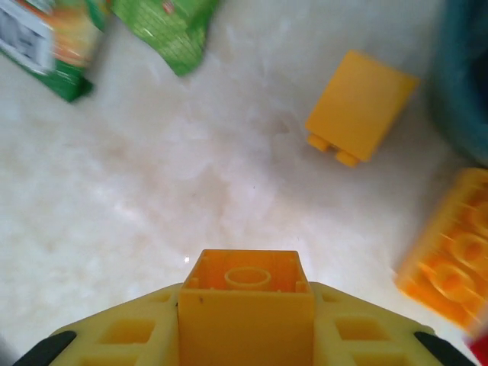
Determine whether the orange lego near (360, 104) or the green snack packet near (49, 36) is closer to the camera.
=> The orange lego.
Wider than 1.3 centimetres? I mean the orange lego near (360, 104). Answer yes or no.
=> Yes.
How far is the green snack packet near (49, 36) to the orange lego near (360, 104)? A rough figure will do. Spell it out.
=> Nineteen centimetres.
